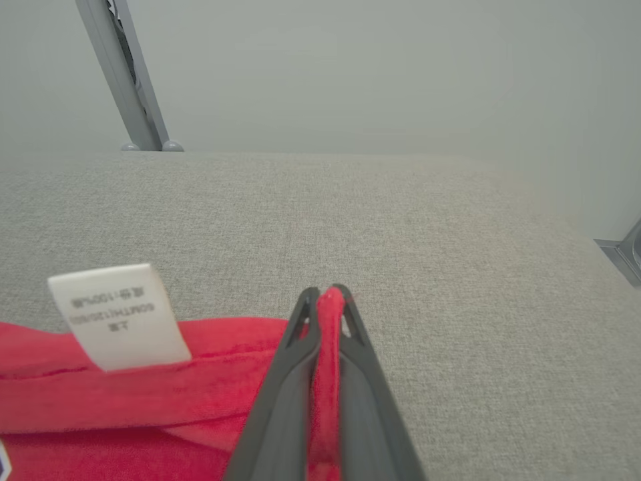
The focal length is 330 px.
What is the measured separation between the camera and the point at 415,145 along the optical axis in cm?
60.2

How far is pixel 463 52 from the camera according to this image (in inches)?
19.76

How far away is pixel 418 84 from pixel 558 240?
1.236ft

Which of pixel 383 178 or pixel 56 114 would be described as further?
pixel 56 114

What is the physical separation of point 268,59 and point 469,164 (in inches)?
14.21

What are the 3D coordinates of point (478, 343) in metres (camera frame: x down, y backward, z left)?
(0.055, -0.173, -0.085)

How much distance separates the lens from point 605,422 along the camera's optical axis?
5.81 inches

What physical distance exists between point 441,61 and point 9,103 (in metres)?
0.736

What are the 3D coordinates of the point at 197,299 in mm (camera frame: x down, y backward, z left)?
(33, -180, 68)

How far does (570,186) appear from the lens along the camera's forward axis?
0.624 m

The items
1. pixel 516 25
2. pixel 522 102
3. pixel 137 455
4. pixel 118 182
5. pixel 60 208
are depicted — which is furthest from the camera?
pixel 522 102

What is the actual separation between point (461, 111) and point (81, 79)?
0.629 m

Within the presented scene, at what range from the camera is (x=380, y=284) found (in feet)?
0.649

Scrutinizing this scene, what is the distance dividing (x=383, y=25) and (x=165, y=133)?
0.416 meters

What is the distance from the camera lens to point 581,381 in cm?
16.2

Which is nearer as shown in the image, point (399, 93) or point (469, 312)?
point (469, 312)

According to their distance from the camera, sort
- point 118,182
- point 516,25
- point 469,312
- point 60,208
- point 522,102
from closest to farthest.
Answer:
point 469,312 < point 60,208 < point 118,182 < point 516,25 < point 522,102

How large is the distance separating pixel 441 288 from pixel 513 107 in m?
0.487

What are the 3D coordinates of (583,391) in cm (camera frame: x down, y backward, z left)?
(7.7, -15.8, -13.4)

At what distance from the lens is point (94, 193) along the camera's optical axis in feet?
0.868

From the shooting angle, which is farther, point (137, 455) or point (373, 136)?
point (373, 136)

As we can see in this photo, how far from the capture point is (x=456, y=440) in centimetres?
13.7

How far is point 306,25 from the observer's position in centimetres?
49.5
